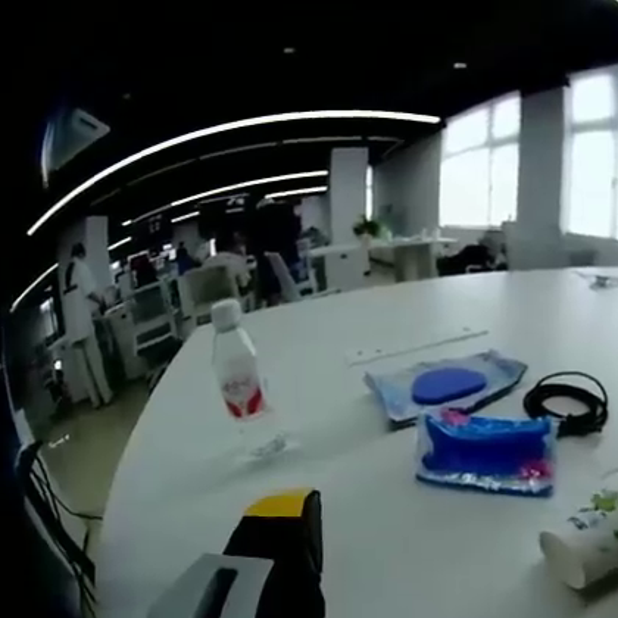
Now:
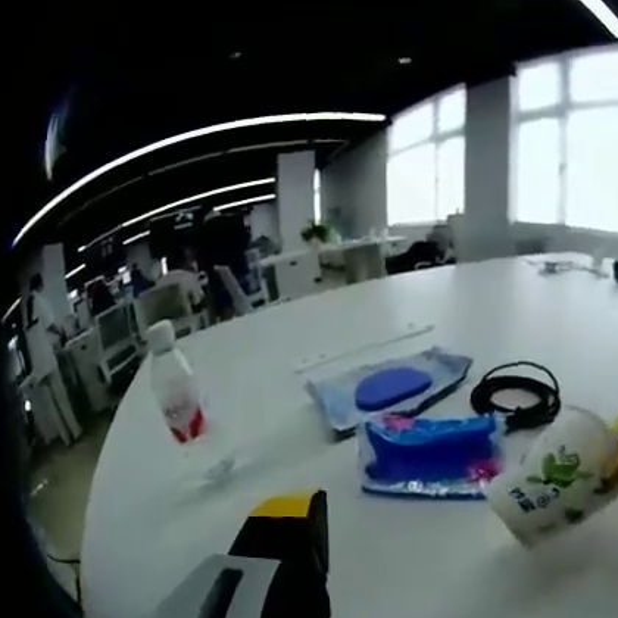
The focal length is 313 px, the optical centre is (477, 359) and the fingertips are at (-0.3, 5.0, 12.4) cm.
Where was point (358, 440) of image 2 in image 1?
[417, 431]
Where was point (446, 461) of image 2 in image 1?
[500, 458]
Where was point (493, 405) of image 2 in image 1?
[546, 410]
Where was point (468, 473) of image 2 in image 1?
[520, 471]
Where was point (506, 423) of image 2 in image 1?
[559, 427]
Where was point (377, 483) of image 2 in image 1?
[432, 473]
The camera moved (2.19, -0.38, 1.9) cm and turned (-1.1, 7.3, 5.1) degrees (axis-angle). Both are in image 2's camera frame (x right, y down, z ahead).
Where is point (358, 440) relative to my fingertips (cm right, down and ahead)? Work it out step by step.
Same point in image 1: (417, 431)
Lens distortion: too large to triangulate
Depth by eye ≈ 27.3 cm
Right of the camera ≈ -11.2 cm
Down from the camera ≈ 7.6 cm
From the fingertips = (right, down, depth) - fingertips = (-11.2, 7.6, 27.3) - (-0.3, 5.0, 12.4) = (-10.9, 2.6, 14.9) cm
Between the fingers? no
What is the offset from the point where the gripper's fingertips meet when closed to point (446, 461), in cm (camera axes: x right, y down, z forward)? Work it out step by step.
Same point in image 1: (500, 458)
Lens distortion: too large to triangulate
Depth by eye ≈ 27.7 cm
Right of the camera ≈ -2.8 cm
Down from the camera ≈ 9.4 cm
From the fingertips = (right, down, depth) - fingertips = (-2.8, 9.4, 27.7) - (-0.3, 5.0, 12.4) = (-2.5, 4.4, 15.3) cm
Between the fingers? no
